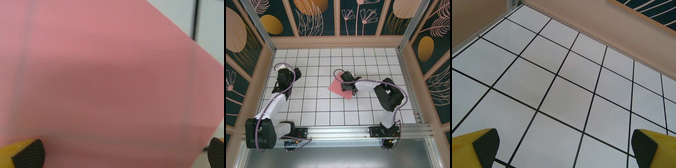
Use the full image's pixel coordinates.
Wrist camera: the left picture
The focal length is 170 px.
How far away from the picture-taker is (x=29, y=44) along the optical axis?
100mm

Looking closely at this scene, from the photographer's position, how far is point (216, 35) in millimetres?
108

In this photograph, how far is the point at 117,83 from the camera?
0.337 feet

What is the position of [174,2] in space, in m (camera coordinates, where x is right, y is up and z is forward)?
(0.040, 0.052, 0.107)

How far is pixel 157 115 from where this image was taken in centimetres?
10.4

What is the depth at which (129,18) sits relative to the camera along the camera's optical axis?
105mm

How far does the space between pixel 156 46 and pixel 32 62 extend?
7.3cm

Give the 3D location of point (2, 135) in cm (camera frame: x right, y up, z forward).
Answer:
(-6.0, -2.8, 9.7)

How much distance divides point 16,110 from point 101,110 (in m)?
0.047

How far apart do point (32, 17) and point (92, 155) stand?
0.086m

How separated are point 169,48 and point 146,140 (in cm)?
5.8

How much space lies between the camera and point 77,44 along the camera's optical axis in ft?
0.334

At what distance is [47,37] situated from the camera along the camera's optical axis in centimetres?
10.1

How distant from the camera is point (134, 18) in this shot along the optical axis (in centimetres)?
10.5
